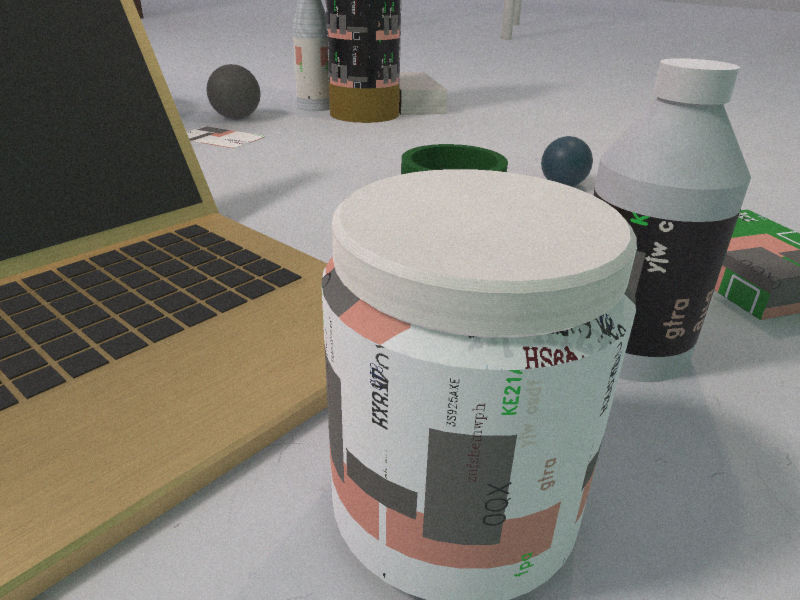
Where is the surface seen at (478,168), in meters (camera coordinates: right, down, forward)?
(0.073, -0.122, 0.548)

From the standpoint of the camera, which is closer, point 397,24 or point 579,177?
point 579,177

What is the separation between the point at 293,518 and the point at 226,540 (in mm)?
24

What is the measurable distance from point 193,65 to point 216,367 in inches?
37.02

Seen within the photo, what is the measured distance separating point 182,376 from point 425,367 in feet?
0.533

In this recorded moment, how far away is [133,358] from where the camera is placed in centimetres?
27.3

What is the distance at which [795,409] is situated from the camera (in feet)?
0.888

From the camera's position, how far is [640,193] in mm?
247

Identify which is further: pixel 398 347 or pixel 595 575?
pixel 595 575

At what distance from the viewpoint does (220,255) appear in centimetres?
36.6

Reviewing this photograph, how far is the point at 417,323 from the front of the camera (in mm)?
137

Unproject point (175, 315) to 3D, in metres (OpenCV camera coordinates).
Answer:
(-0.116, 0.008, 0.304)

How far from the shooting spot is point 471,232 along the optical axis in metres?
0.151

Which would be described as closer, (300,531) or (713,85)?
(300,531)

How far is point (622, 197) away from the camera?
253 millimetres

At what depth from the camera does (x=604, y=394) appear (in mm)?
155

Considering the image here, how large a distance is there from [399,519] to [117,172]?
1.044 ft
